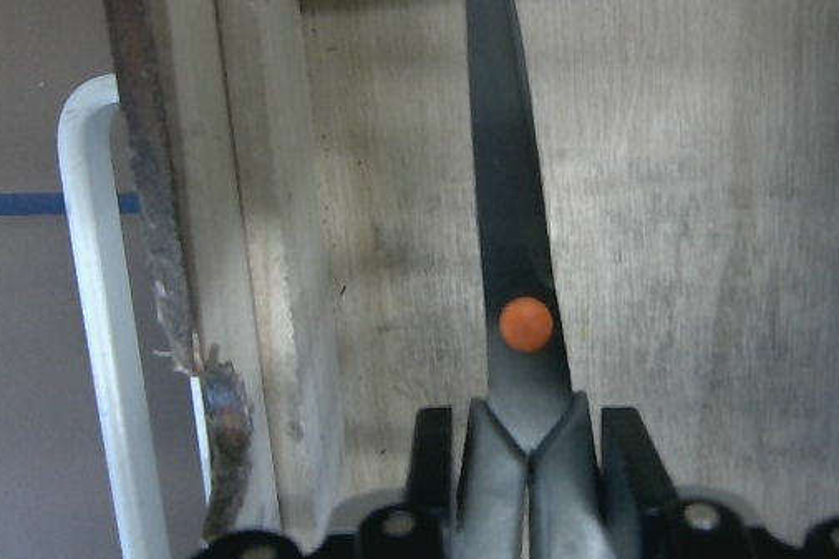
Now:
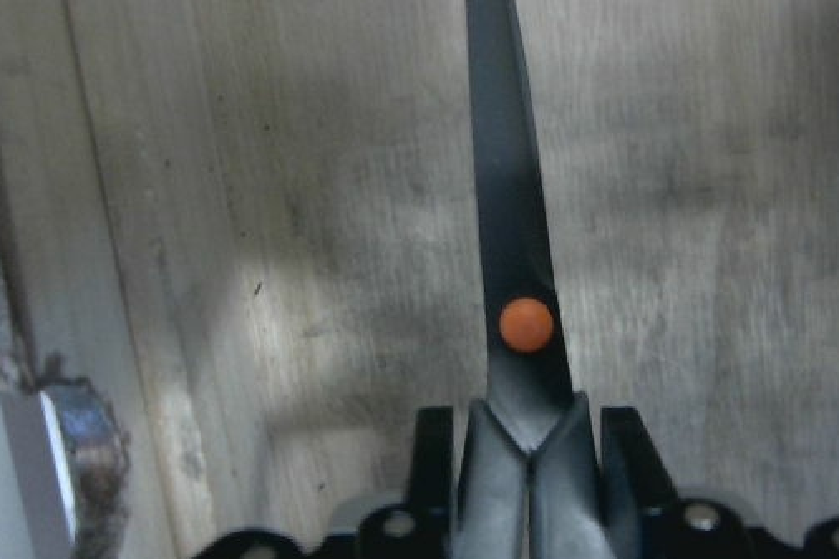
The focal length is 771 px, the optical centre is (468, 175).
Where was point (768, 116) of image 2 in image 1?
[769, 179]
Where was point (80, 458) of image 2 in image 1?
[216, 421]
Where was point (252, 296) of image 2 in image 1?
[338, 295]
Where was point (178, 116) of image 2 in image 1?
[295, 155]
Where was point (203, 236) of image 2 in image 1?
[307, 249]
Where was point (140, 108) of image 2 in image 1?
[273, 154]
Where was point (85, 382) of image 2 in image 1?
[229, 365]
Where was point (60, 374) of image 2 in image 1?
[216, 360]
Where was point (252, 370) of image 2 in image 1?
[334, 355]
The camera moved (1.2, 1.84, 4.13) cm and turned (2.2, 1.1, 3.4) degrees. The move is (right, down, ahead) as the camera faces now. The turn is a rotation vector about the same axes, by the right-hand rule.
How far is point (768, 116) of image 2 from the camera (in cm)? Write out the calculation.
Same point in image 1: (769, 179)
Lens distortion: small
Without the rotation = (769, 179) rotated by (-2.2, -1.1, -3.4) degrees = (753, 191)
Shift in y = 191 − 116 = 75 px
Pixels from centre = 191 − 175 = 16 px
Depth = (focal length × move down − pixels from centre × move ahead) / shift = (771 × 1.84 − 16 × 4.13) / 75 = (1418.64 − 66.08) / 75 = 1352.56 / 75 = 18.0 cm
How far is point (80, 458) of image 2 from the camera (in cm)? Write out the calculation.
Same point in image 1: (216, 421)
Lens distortion: small
Without the rotation = (216, 421) rotated by (-2.2, -1.1, -3.4) degrees = (212, 471)
Shift in x = 212 − 80 = 132 px
Pixels from centre = 212 − 468 = -256 px
Depth = (focal length × move right − pixels from centre × move ahead) / shift = (771 × 1.2 − (-256) × 4.13) / 132 = (925.2 − (-1057.28)) / 132 = 1982.48 / 132 = 15.0 cm
